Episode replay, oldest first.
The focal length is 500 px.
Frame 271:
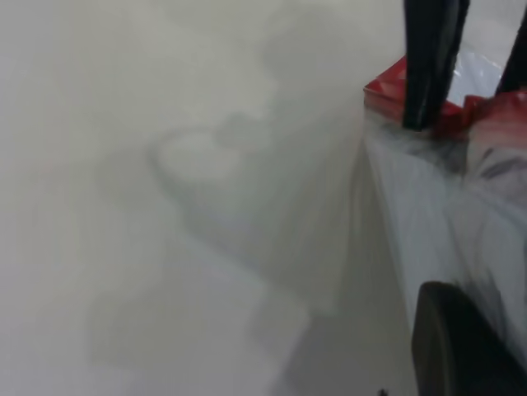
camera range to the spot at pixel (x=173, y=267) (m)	0.255
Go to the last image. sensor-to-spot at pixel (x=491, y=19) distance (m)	0.373
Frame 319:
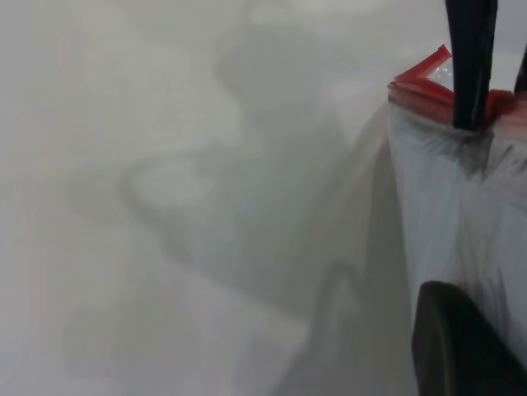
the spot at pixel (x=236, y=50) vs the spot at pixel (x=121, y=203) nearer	spot at pixel (x=121, y=203)
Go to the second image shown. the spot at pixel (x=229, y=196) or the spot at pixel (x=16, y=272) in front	spot at pixel (x=16, y=272)
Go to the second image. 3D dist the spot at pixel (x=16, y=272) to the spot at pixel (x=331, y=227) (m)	0.166
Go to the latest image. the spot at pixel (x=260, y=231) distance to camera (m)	0.282
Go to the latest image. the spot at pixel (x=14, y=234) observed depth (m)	0.264
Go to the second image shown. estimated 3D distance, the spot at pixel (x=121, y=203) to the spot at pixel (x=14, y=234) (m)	0.055
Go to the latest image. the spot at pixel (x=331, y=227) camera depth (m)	0.288
